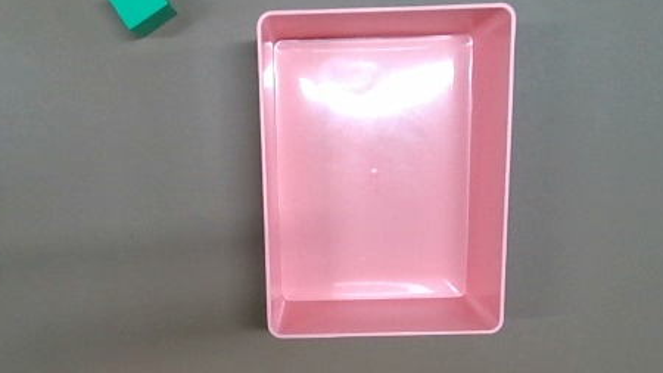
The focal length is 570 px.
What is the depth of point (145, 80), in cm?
64.0
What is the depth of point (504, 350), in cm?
68.9
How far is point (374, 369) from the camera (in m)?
0.699
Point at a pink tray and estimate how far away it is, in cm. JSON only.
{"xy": [386, 103], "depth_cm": 63.5}
